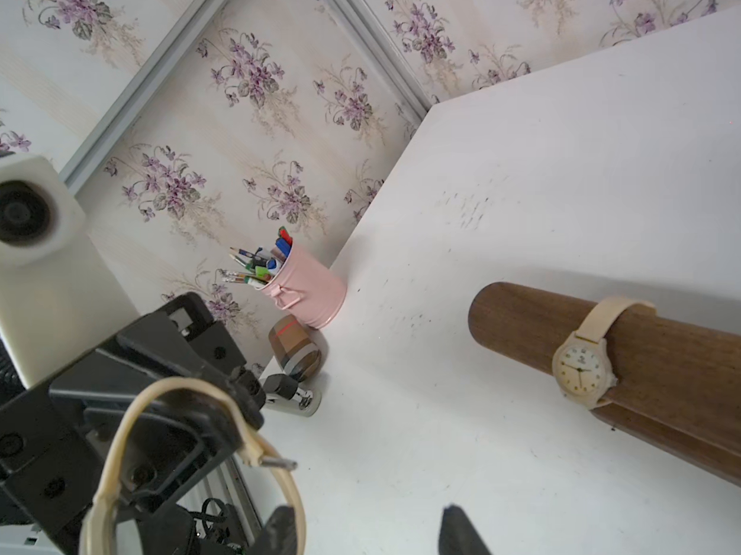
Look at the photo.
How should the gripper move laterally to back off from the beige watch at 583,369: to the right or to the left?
left

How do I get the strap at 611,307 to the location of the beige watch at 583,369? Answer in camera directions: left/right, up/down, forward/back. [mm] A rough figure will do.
left: 18 millimetres / down: 33 millimetres / back: 3 millimetres

